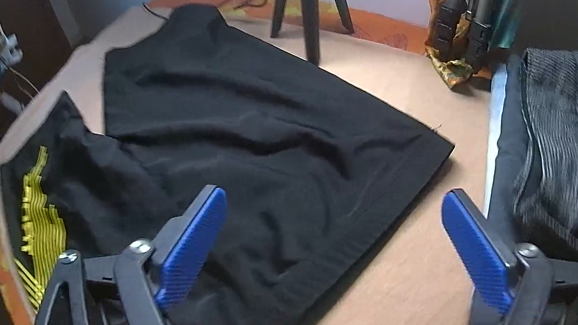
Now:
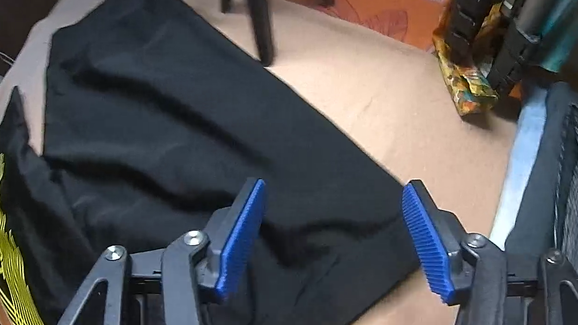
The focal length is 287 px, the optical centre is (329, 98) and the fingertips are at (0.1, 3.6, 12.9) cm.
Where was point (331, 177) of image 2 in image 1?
[373, 119]
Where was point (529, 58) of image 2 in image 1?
[487, 38]
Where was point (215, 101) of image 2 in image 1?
[283, 84]
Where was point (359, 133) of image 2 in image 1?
[386, 100]
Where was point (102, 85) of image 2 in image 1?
[173, 83]
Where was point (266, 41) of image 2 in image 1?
[316, 47]
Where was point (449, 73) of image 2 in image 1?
[439, 65]
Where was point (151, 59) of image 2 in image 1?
[221, 64]
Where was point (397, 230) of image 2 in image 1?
[424, 146]
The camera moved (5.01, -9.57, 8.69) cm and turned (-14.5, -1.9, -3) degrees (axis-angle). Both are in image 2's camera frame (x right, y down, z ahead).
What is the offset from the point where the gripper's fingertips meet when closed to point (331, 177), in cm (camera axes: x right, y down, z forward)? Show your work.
Match in image 1: (373, 119)
Lens distortion: small
With the camera's turn undone = (373, 119) rotated by (14.5, 1.9, 3) degrees = (384, 48)
Disparity in y = 48 - 177 = -129 px
Pixels from centre = 48 - 98 = -50 px
Depth = (focal length · move down - pixels from centre · move ahead) / disparity = (287 · (-9.57) - (-50) · 8.69) / (-129) = (-2746.59 - (-434.5)) / (-129) = -2312.09 / (-129) = 17.9 cm
Right of the camera = (x - centre x) · depth / focal length = (331 - 329) · 17.9 / 287 = 0.1 cm
Down from the camera = (y - centre y) · depth / focal length = (177 - 98) · 17.9 / 287 = 4.9 cm
From the fingertips = (right, down, depth) - fingertips = (0.1, 4.9, 17.9) - (0.1, 3.6, 12.9) = (0.0, 1.3, 5.0) cm
Between the fingers? no
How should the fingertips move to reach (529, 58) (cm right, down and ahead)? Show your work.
Match in image 1: (487, 38)
Lens distortion: noticeable, but triangulation still works here
With the camera's turn undone = (487, 38) rotated by (14.5, 1.9, 3) degrees = (520, -36)
Disparity in y = -36 - 58 = -94 px
Pixels from centre = -36 - 98 = -134 px
Depth = (focal length · move down - pixels from centre · move ahead) / disparity = (287 · (-9.57) - (-134) · 8.69) / (-94) = (-2746.59 - (-1164.46)) / (-94) = -1582.13 / (-94) = 16.8 cm
Right of the camera ≈ 14.3 cm
Down from the camera ≈ -2.9 cm
From the fingertips = (right, down, depth) - fingertips = (14.3, -2.9, 16.8) - (0.1, 3.6, 12.9) = (14.2, -6.5, 3.9) cm
Between the fingers? no
